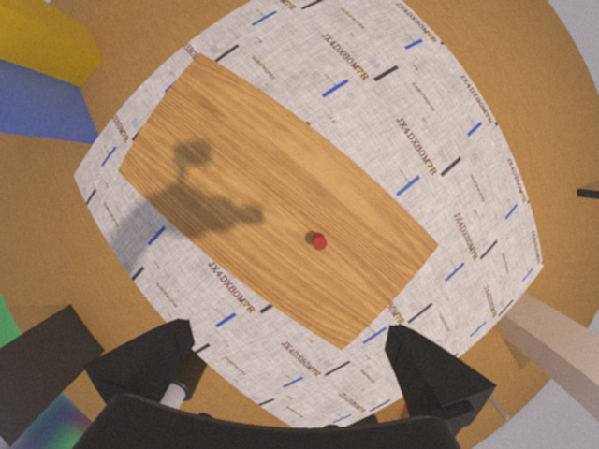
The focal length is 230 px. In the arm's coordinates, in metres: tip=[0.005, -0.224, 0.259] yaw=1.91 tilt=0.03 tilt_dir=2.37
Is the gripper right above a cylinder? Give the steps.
Cylinder: at (318, 241)
Where the gripper would land: (295, 236)
Offset right in the image: about 0.036 m
Offset up in the image: about -0.002 m
Image right, in the arm's axes = (cos(yaw), sin(yaw)) = (cos(1.91), sin(1.91)) = (-0.333, 0.943)
Image up, in the arm's axes = (-sin(yaw), cos(yaw)) = (-0.943, -0.333)
Move = offset right * image right + offset up * image up = 0.036 * (-0.333, 0.943) + (-0.002) * (-0.943, -0.333) = (-0.010, 0.035) m
New position = tip + move = (0.005, -0.224) + (-0.010, 0.035) = (-0.005, -0.189) m
Distance to move = sqrt((-0.010)^2 + 0.035^2) = 0.036 m
Lined up (within 0.02 m)? 0.036 >= 0.02, so no
